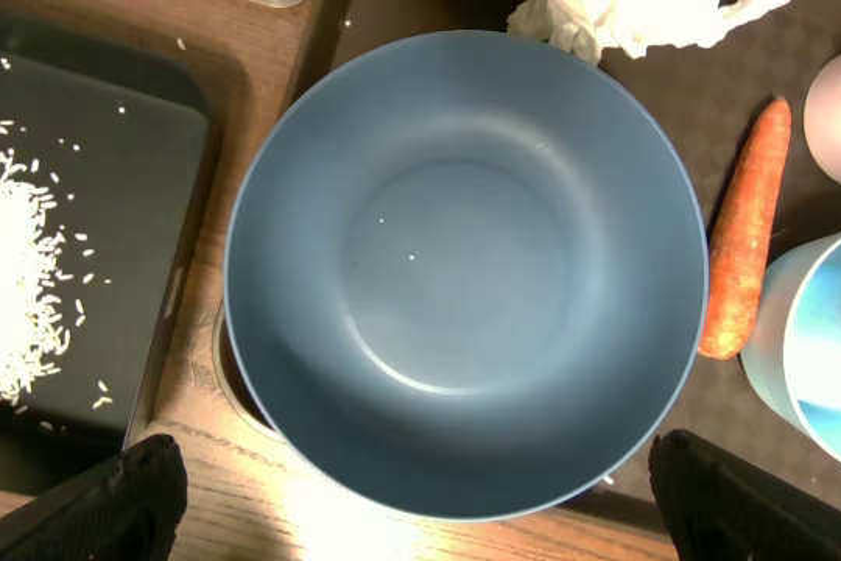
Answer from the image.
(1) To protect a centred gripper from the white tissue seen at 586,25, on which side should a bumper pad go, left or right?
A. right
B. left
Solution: A.
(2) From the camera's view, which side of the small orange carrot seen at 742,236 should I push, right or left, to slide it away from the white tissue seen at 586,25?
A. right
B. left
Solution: B.
